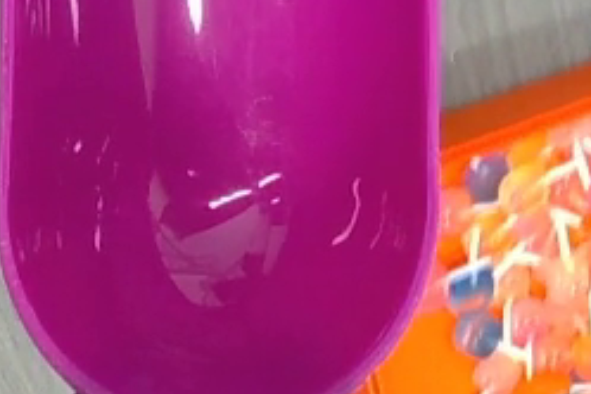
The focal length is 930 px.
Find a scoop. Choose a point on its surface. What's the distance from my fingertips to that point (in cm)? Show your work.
Where the fingertips would meet: at (213, 392), depth ~ 14.9 cm
Scoop: at (219, 138), depth ~ 13.3 cm
Ahead = object depth - fingertip depth = 13.3 - 14.9 = -1.6 cm
Right of the fingertips ~ 0.1 cm
Down from the fingertips ~ -3.8 cm
Distance = sqrt(ahead**2 + right**2 + down**2) = sqrt((-1.6)**2 + 0.1**2 + (-3.8)**2) = 4.1 cm
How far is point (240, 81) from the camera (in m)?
0.13
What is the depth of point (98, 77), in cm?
12.9
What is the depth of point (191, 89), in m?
0.13
